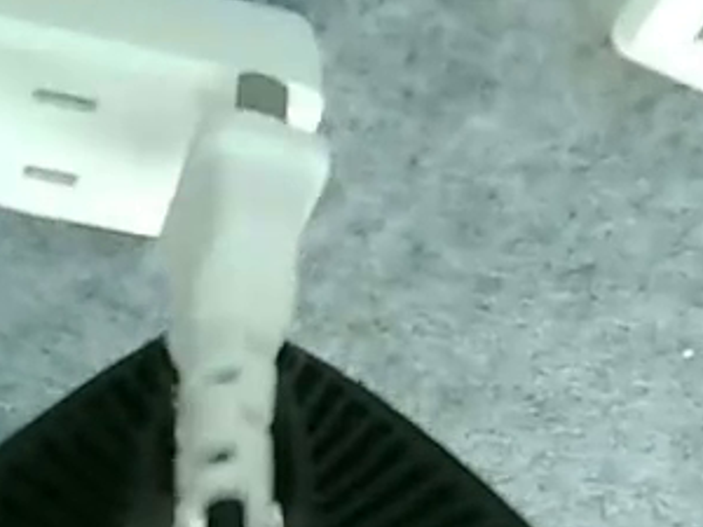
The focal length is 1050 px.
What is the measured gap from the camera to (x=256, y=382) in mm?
112

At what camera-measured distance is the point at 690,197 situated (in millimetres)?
155

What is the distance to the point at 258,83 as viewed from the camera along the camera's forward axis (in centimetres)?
12.6

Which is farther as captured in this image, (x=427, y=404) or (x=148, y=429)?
(x=427, y=404)

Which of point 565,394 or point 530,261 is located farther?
point 565,394

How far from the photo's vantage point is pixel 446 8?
0.442 ft

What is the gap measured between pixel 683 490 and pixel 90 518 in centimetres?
14.0

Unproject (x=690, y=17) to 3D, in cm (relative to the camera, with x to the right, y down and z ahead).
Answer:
(3.5, -2.6, 11.0)

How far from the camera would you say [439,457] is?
10.4cm

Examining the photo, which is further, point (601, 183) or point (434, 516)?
point (601, 183)

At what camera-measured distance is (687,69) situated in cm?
11.4

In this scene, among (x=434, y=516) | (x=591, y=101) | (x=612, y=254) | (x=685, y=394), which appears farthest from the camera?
(x=685, y=394)

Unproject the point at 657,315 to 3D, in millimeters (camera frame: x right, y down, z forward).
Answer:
(49, 8, 173)

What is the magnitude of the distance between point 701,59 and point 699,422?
0.096 meters

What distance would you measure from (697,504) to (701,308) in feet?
0.179

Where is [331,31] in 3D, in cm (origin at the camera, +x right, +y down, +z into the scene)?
(-0.3, -3.1, 13.8)

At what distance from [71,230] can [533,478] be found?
100 mm

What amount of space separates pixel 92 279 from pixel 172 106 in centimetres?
5.8

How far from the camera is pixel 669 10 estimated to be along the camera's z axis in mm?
109

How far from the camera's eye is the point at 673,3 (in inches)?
4.29

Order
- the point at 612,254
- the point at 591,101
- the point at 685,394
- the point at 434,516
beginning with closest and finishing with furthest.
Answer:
1. the point at 434,516
2. the point at 591,101
3. the point at 612,254
4. the point at 685,394

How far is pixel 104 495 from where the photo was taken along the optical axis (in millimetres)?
99

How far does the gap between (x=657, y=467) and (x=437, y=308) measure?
58mm
